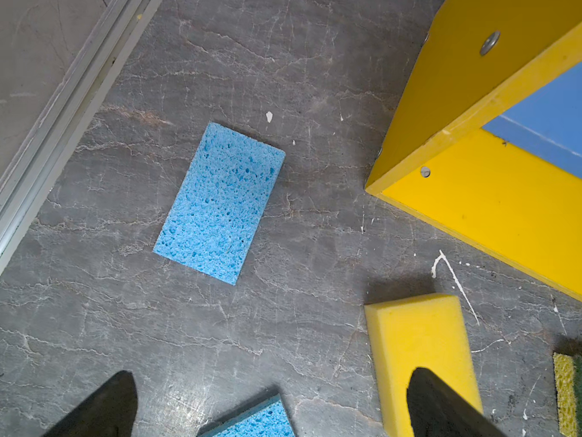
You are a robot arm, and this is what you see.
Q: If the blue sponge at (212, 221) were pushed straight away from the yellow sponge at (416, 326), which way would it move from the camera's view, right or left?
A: left
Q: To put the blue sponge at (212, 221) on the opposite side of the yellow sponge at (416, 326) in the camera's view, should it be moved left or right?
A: right
